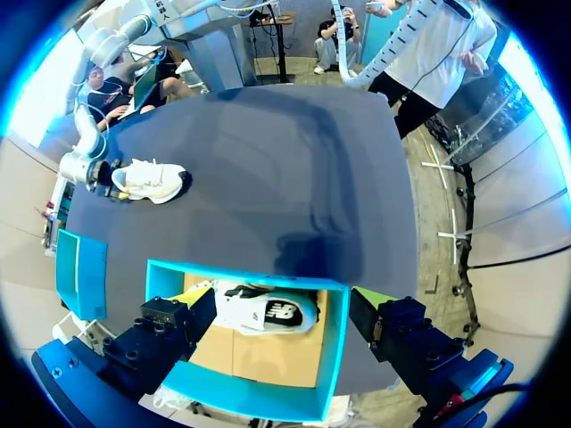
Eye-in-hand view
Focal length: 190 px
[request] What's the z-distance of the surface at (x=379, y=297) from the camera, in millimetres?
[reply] 85
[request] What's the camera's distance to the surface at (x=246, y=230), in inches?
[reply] 17.5
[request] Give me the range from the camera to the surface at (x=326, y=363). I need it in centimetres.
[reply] 29.0
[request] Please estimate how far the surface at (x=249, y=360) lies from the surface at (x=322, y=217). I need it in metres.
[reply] 0.398
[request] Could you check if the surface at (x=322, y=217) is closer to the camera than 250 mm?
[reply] No.
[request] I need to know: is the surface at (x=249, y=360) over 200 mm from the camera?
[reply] Yes.
